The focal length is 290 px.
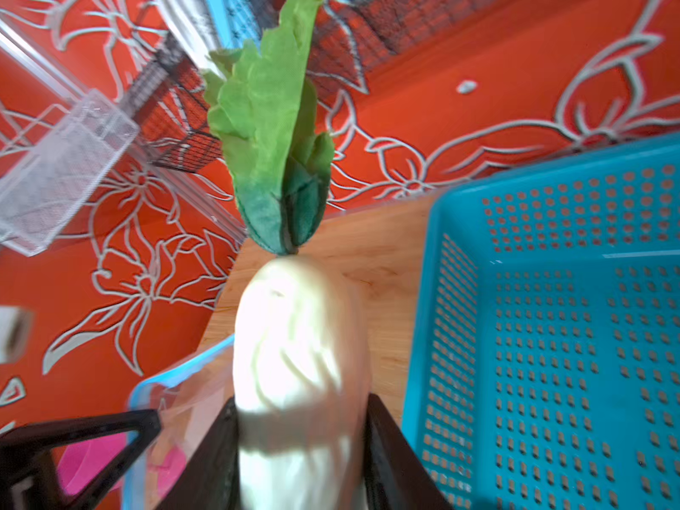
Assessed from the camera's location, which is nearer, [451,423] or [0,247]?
[451,423]

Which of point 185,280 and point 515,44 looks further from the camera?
point 185,280

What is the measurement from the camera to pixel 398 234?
1.639ft

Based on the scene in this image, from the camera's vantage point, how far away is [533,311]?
1.119 feet

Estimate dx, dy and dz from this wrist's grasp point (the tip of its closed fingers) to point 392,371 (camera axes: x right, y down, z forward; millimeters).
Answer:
(78, 94, 293)

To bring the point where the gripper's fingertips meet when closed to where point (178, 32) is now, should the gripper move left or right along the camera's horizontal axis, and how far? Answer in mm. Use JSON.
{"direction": "left", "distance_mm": 164}

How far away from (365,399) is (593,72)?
44.3 centimetres

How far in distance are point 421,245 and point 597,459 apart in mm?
272

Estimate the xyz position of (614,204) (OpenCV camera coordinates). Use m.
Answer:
(0.250, -0.044, 0.299)

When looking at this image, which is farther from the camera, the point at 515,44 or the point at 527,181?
the point at 515,44

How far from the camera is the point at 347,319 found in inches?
3.43

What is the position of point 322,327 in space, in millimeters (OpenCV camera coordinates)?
(-6, 19, 82)

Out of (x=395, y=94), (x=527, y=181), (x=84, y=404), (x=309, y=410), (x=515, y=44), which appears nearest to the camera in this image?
(x=309, y=410)

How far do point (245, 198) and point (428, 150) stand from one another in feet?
1.458

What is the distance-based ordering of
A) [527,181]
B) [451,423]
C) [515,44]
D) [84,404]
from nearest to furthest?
[451,423], [527,181], [515,44], [84,404]

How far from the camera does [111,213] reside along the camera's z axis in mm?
559

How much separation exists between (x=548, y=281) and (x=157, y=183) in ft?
2.501

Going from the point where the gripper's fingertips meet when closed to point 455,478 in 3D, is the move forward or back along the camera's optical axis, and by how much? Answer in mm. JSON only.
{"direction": "forward", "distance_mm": 175}

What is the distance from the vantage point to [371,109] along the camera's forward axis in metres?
0.437

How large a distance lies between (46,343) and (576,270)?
802mm

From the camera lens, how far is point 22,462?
0.138 m

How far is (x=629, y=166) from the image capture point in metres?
0.274

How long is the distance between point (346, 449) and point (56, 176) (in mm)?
549

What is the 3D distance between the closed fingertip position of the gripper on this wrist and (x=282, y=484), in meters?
0.021

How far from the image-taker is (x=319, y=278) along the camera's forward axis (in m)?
0.088

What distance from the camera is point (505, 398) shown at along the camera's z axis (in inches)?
12.33

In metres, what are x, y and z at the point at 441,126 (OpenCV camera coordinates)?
(0.145, -0.178, 0.439)
